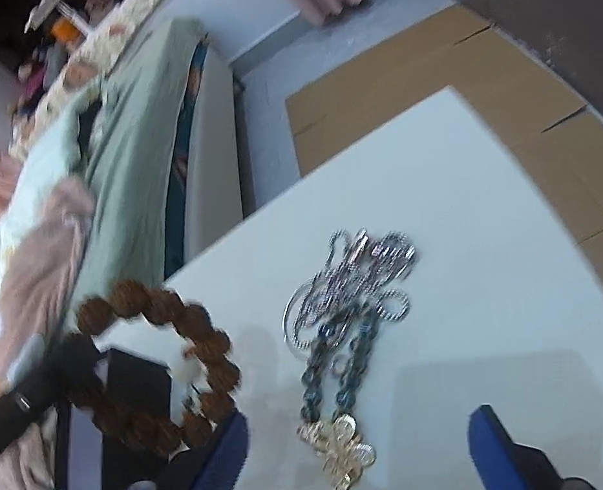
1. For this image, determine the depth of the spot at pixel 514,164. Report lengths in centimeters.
19.7 centimeters.
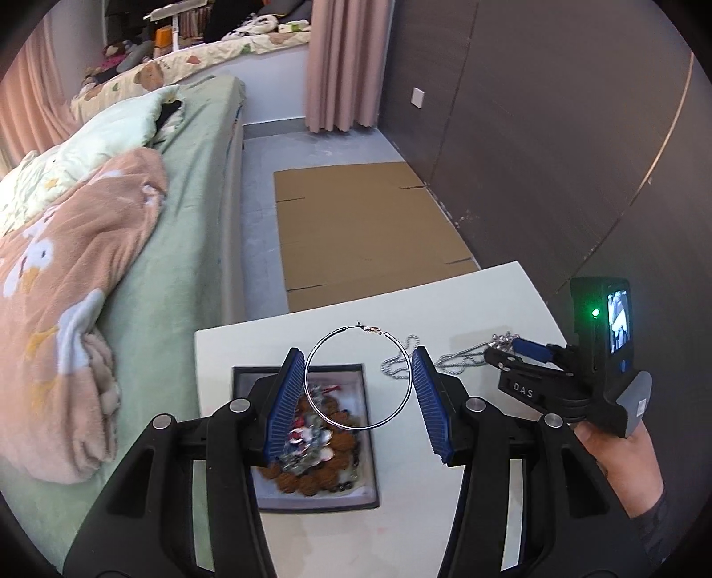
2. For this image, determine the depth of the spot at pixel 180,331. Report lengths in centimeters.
27.0 centimeters.
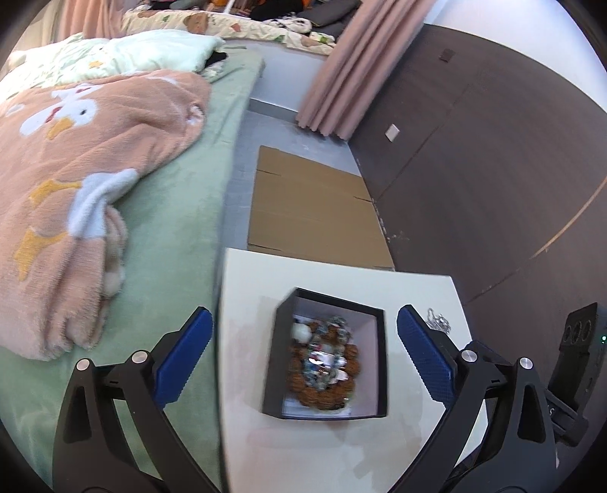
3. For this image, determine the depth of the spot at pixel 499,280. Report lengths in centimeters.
56.7 centimeters.
